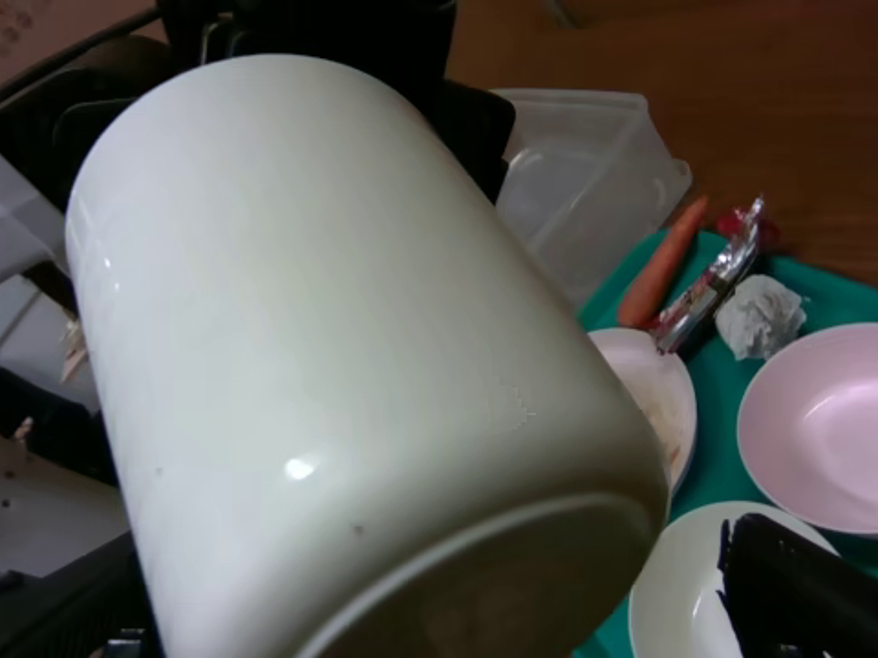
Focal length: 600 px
Operator: Image-space vertical direction needed to move the carrot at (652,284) onto the bowl at (871,412): up or down?
Robot: down
Operator: Along the horizontal axis of the image, is the bowl at (871,412) left or right of the carrot?
Robot: right
Operator: Would going 100 millimeters forward leave the gripper's fingertips short of the bowl at (871,412)?
Robot: yes
